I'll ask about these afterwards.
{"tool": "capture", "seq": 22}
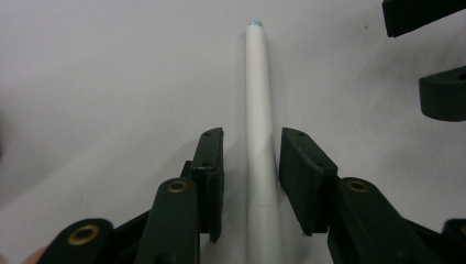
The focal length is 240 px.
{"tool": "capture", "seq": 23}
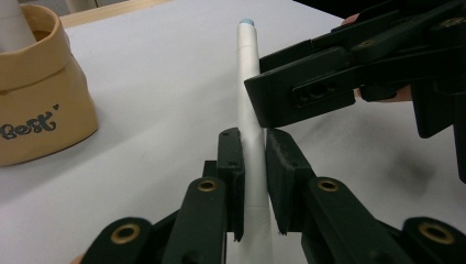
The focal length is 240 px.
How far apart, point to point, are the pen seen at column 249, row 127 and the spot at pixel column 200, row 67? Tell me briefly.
Around 7.0 inches, point to point.

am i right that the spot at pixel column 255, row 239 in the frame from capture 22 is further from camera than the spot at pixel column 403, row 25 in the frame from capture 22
No

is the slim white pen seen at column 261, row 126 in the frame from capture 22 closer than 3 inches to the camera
No

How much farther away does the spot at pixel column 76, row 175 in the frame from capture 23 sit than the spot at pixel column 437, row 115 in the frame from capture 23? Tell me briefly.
Approximately 2.2 inches.

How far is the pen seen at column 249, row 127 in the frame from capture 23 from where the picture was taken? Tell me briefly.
It's roughly 3.9 inches from the lens.

